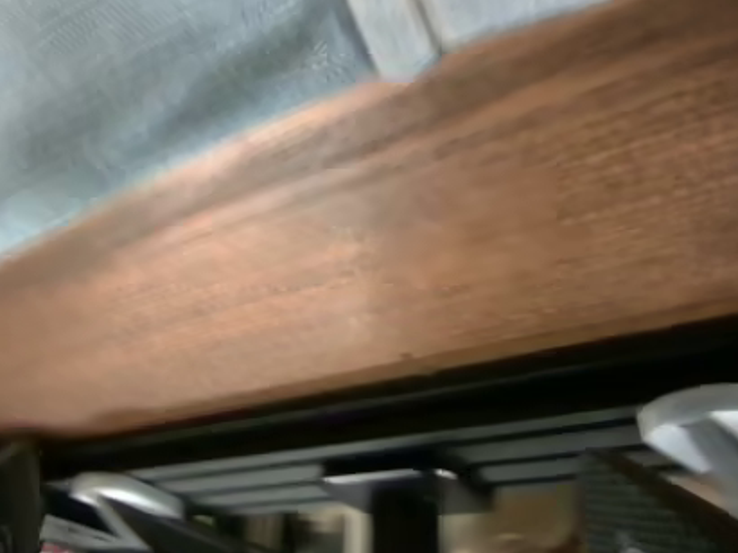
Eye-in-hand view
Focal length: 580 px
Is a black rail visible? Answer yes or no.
yes

